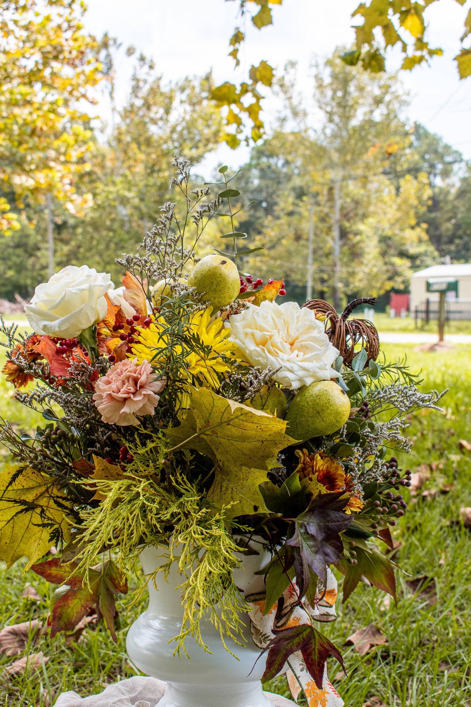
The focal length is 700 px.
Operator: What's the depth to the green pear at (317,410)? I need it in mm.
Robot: 751 millimetres
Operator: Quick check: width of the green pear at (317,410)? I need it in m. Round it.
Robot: 0.06 metres
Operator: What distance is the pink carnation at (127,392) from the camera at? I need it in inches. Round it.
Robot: 28 inches
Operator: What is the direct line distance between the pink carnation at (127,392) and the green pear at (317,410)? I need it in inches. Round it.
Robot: 8 inches
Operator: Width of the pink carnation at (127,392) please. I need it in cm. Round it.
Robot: 7 centimetres
